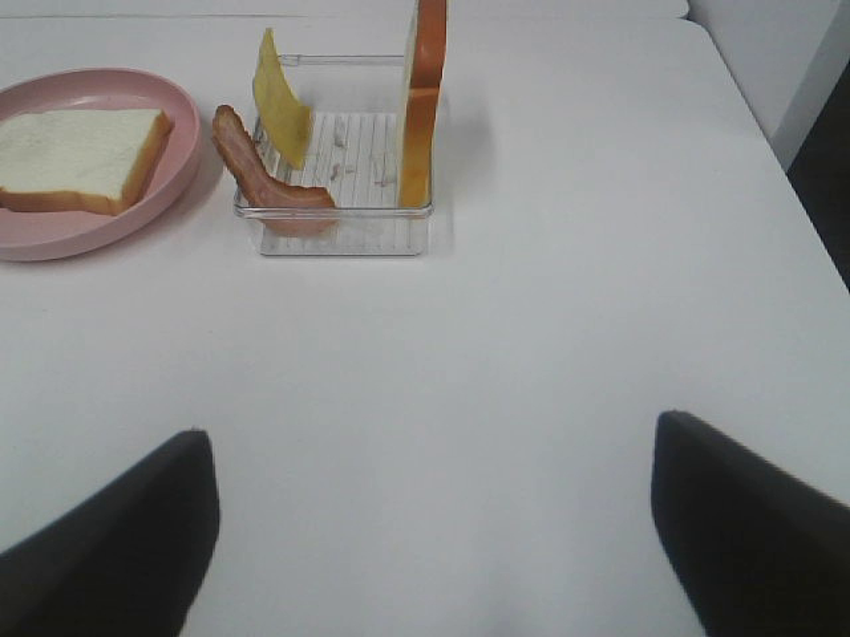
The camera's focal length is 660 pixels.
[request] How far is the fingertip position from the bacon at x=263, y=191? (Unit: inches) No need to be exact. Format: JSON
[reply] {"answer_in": 14}
